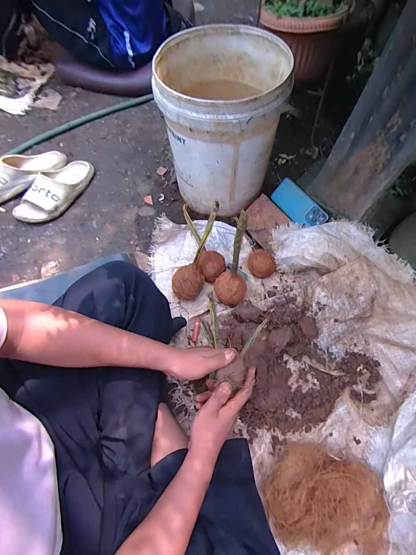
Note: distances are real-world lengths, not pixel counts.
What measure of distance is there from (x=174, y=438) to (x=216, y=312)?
0.29 meters

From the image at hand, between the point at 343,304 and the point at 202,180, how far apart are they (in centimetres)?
47.2

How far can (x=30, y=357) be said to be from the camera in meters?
0.40

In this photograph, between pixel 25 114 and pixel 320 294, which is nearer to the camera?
pixel 320 294

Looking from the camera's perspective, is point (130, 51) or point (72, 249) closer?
point (72, 249)

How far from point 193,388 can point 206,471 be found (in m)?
0.22

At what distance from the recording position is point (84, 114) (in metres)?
1.09

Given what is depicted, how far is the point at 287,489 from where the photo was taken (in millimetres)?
504

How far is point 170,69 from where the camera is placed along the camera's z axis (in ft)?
2.22

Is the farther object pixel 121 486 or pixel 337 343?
pixel 337 343

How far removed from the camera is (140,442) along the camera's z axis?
497 mm

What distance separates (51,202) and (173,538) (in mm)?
848

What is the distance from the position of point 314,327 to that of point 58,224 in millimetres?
785

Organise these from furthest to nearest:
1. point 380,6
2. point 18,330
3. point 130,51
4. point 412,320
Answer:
point 380,6, point 130,51, point 412,320, point 18,330

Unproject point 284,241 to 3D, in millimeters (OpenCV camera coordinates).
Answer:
(197, -91, 720)

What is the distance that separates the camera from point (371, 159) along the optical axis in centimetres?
59.4

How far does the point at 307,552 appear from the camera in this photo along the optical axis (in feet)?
1.68

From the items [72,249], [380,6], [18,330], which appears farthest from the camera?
[380,6]

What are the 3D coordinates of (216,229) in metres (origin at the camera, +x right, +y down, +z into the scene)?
(0.026, -0.144, 0.834)

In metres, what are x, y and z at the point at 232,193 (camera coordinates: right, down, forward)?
(0.066, -0.232, 0.768)

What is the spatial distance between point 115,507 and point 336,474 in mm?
379

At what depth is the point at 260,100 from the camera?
55.3cm

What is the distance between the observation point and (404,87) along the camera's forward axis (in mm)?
482
